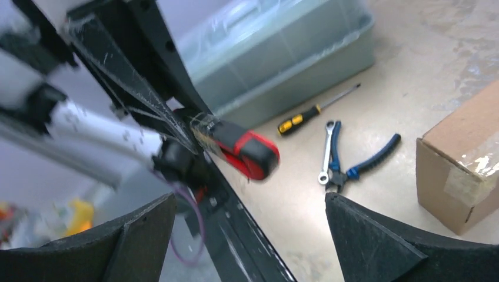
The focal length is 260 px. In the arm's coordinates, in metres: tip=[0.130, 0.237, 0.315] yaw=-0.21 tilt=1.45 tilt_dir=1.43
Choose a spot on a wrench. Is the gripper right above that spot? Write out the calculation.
Wrench: at (326, 153)
Going straight down, the gripper lands at: (359, 270)
Gap right in the picture ≈ -0.015 m
Gap up in the picture ≈ 0.205 m
Picture right, in the arm's axes = (cos(yaw), sin(yaw)) = (cos(-0.21), sin(-0.21)) = (0.978, -0.208)
Picture up, in the arm's axes = (-sin(yaw), cos(yaw)) = (0.208, 0.978)
Move = gap right × picture right + gap up × picture up = -0.015 × (0.978, -0.208) + 0.205 × (0.208, 0.978) = (0.028, 0.204) m
New position = tip + move = (0.130, 0.237) + (0.028, 0.204) = (0.158, 0.441) m
Distance to move = √(0.028² + 0.204²) = 0.206 m
Lined up (within 0.02 m)? 0.206 ≥ 0.02, so no
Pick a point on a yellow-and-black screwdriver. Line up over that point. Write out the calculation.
Yellow-and-black screwdriver: at (314, 108)
Going straight down, the gripper lands at: (359, 270)
Gap right in the picture ≈ -0.019 m
Gap up in the picture ≈ 0.315 m
Picture right, in the arm's axes = (cos(yaw), sin(yaw)) = (cos(-0.21), sin(-0.21)) = (0.978, -0.208)
Picture up, in the arm's axes = (-sin(yaw), cos(yaw)) = (0.208, 0.978)
Move = gap right × picture right + gap up × picture up = -0.019 × (0.978, -0.208) + 0.315 × (0.208, 0.978) = (0.047, 0.312) m
New position = tip + move = (0.130, 0.237) + (0.047, 0.312) = (0.177, 0.549) m
Distance to move = √(0.047² + 0.312²) = 0.316 m
Lined up before the move (within 0.02 m)? 0.316 ≥ 0.02, so no
